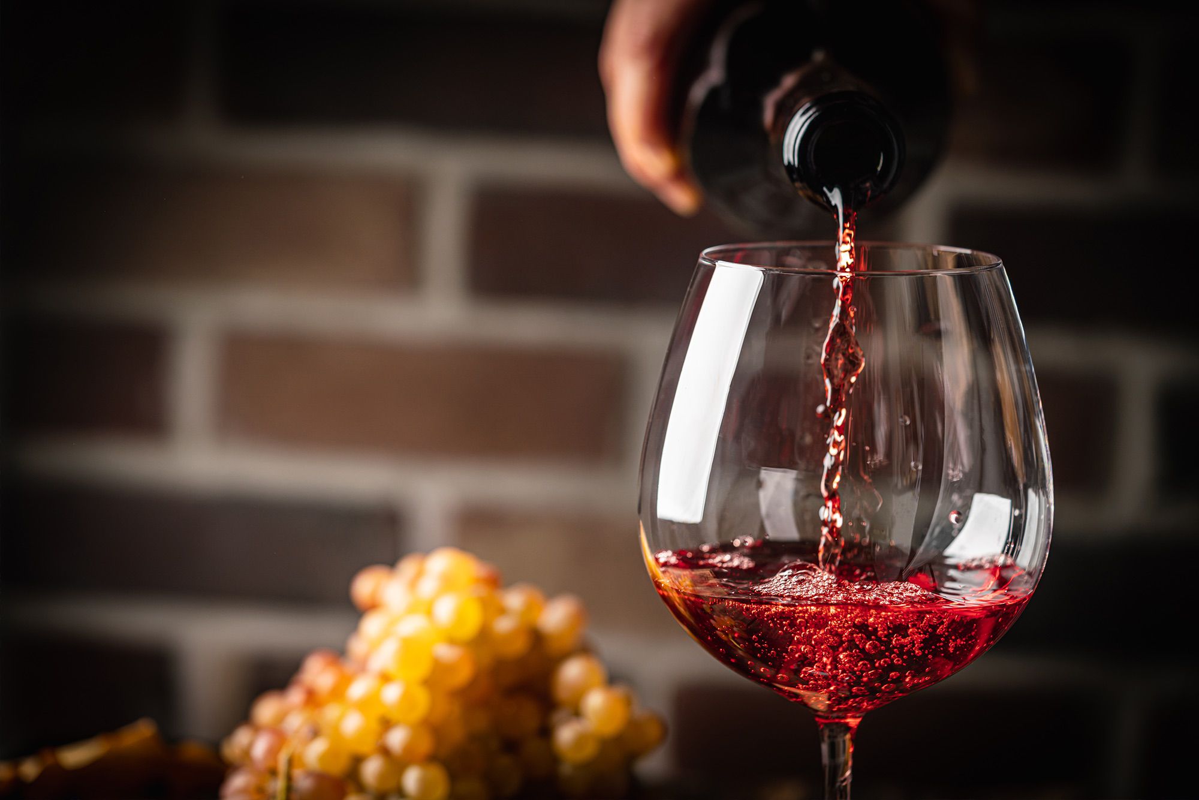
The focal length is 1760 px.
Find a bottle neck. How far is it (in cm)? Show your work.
Pixel: (833, 135)
Edges: (786, 74), (877, 197)
Span in pixels = √((877 − 786)² + (197 − 74)²) = 153 px
Physical span ≈ 4.0 cm
Distance = focal length × physical span ÷ span in pixels = 1760 × 4.0 ÷ 153 = 46.0 cm
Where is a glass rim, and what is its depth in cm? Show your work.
Pixel: (867, 272)
Edges: (699, 255), (1001, 260)
Span in pixels = √((1001 − 699)² + (260 − 255)²) = 302 px
Physical span ≈ 8.3 cm
Distance = focal length × physical span ÷ span in pixels = 1760 × 8.3 ÷ 302 = 48.4 cm
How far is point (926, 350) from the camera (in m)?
0.460
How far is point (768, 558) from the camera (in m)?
0.488
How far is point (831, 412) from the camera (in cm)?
48.1
